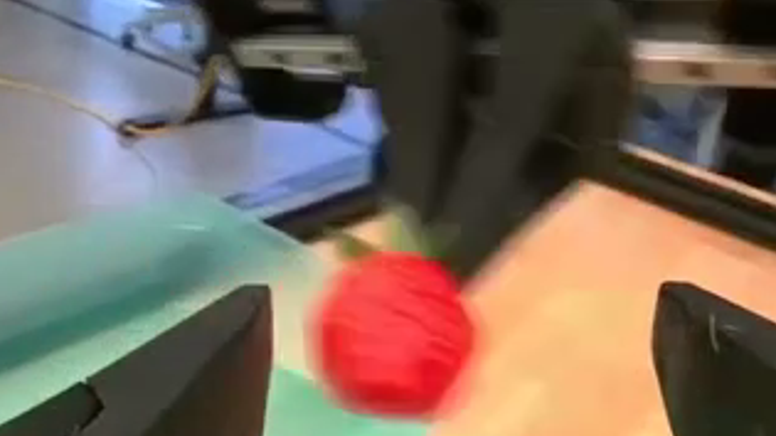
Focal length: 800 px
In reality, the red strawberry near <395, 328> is 1.1 in wide.
